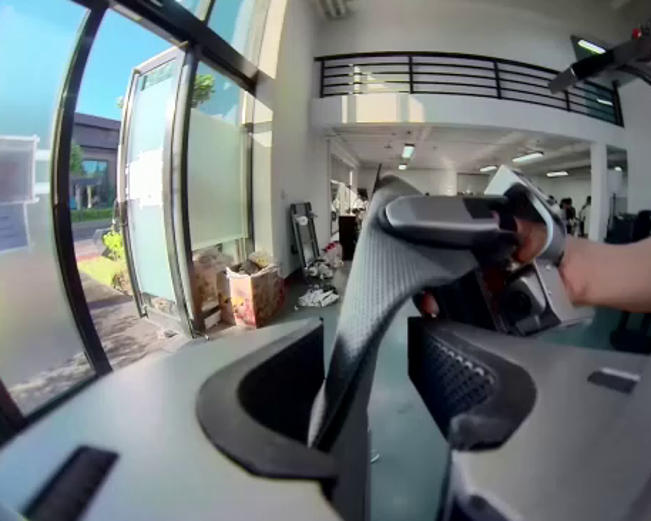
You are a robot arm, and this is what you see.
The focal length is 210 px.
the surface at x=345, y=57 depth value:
7.3 ft
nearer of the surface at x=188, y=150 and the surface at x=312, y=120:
The surface at x=188, y=150
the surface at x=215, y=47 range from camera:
4.1 ft
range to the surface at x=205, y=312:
6.1 ft
